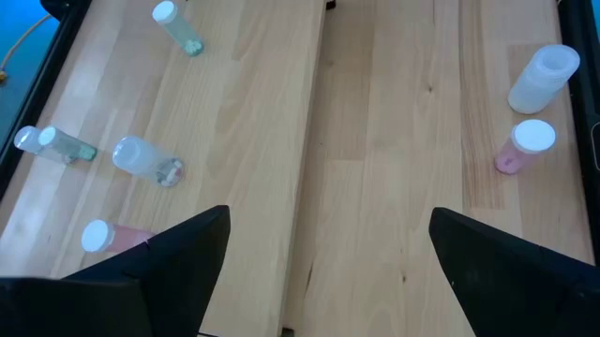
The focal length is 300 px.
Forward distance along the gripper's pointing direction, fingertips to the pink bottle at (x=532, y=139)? Approx. 129 mm.
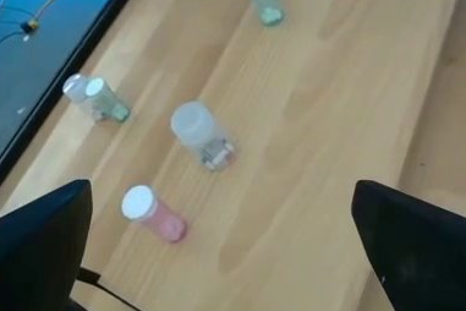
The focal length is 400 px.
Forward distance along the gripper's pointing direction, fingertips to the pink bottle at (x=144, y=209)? Approx. 153 mm.
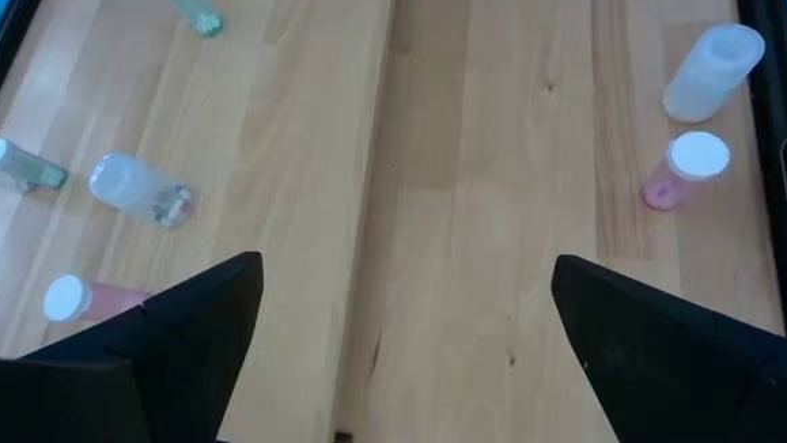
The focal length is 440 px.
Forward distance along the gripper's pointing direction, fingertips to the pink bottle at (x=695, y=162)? Approx. 129 mm.
